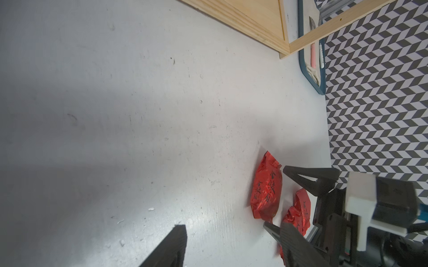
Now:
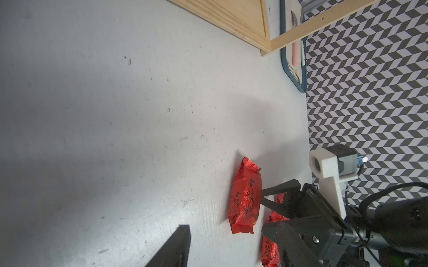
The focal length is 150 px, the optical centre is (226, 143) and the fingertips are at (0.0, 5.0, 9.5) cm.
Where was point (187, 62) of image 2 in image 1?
[216, 62]
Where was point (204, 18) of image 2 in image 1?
[230, 25]
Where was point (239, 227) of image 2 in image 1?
[260, 213]
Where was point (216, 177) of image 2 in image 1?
[239, 165]
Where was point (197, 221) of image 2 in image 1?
[222, 201]
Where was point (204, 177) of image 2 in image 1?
[228, 163]
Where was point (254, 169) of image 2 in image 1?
[275, 164]
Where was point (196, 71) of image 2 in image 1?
[223, 70]
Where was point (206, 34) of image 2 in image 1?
[231, 39]
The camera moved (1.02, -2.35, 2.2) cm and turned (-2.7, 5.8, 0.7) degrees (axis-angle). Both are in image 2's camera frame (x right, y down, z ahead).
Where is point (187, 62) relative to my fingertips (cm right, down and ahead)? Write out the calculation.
Same point in image 1: (216, 62)
Lens distortion: small, but non-square pixels can throw off triangulation
Depth by eye ≈ 17.8 cm
Right of the camera ≈ -4.7 cm
Down from the camera ≈ -9.1 cm
Offset = (right, down, depth) - fingertips = (-4.7, -9.1, 17.8) - (0.0, 5.0, 9.5) = (-4.7, -14.1, 8.3) cm
Between the fingers? no
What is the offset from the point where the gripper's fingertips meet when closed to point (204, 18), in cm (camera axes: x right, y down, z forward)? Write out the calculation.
Same point in image 1: (230, 25)
Lens distortion: small
Without the rotation = (230, 25) rotated by (2.7, -5.8, -0.7) degrees = (213, 13)
Shift in x = 213 - 204 = 9 px, too small to triangulate
Depth by eye ≈ 17.8 cm
Right of the camera ≈ -2.7 cm
Down from the camera ≈ -14.0 cm
Offset = (right, down, depth) - fingertips = (-2.7, -14.0, 17.8) - (0.0, 5.0, 9.5) = (-2.7, -19.0, 8.3) cm
Between the fingers? no
